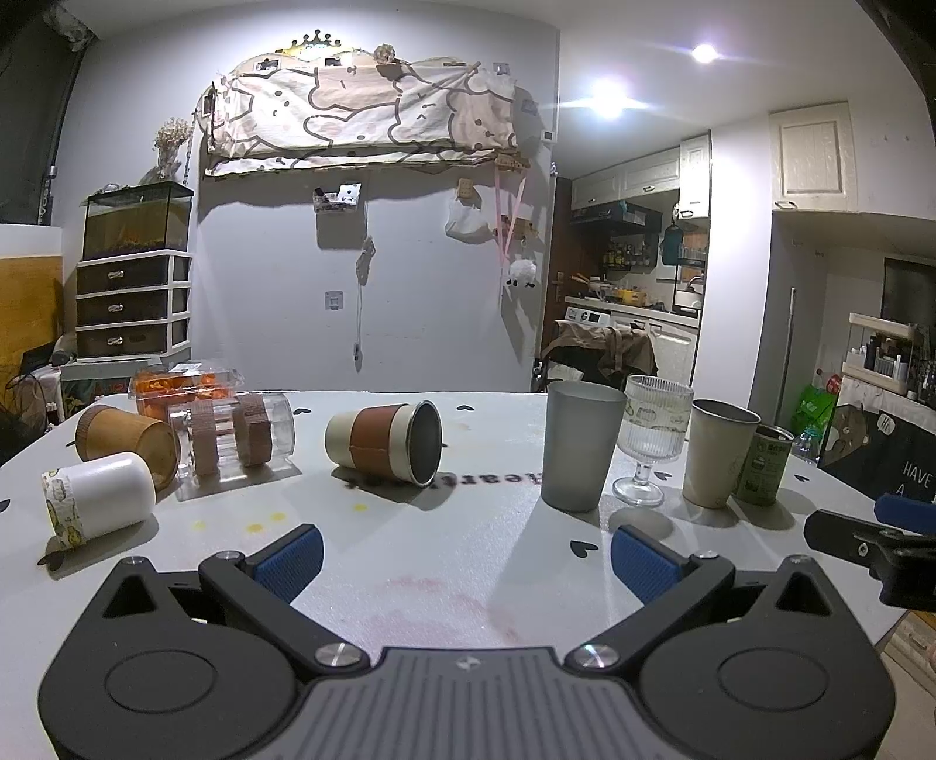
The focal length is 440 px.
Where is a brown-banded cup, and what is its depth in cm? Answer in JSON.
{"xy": [385, 441], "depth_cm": 39.6}
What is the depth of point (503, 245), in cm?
127.9
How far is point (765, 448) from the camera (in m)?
0.407
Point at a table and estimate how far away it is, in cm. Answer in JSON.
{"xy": [468, 584], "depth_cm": 29.0}
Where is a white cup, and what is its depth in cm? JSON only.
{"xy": [99, 497], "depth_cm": 24.4}
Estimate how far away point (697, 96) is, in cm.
133.5
